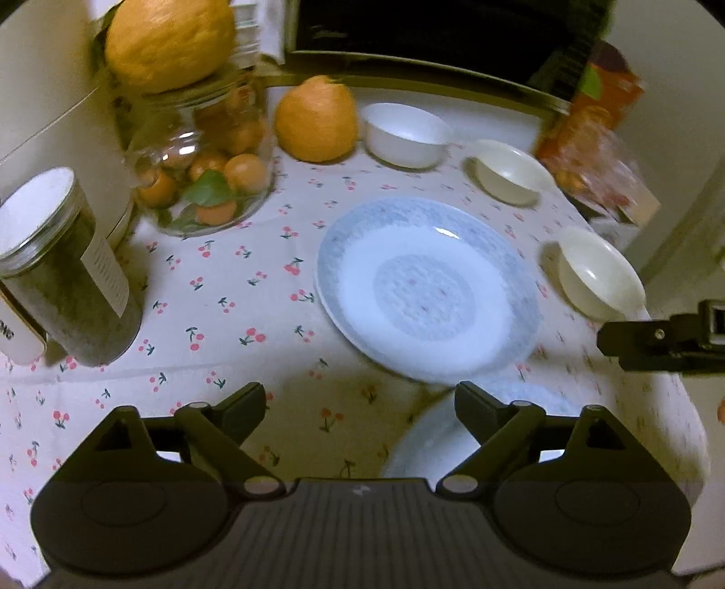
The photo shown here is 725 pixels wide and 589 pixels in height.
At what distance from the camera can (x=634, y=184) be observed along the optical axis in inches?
20.54

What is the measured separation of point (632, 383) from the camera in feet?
0.796

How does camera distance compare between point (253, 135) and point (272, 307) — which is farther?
point (253, 135)

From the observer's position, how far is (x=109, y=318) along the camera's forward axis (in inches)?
6.75

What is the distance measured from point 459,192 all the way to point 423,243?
12.2 cm

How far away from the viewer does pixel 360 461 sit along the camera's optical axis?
7.13 inches

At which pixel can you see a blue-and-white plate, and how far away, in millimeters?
(425, 289), 257 millimeters

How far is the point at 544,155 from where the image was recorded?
0.637 m

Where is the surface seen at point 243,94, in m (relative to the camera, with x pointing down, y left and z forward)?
(-0.226, 0.123, 0.288)

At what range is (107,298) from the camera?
164mm

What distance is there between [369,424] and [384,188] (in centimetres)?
24.5

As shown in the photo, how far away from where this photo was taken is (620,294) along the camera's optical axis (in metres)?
0.280

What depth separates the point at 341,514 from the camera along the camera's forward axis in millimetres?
51

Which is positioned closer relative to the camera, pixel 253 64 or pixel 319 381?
pixel 319 381

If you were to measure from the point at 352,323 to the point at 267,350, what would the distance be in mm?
60

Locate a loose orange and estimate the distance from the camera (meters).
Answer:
(316, 121), 0.300 meters

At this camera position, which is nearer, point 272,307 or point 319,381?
point 319,381

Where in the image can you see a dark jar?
(62, 267)

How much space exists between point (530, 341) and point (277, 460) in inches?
7.20

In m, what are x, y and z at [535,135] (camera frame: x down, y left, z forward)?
(-0.314, -0.320, 0.493)
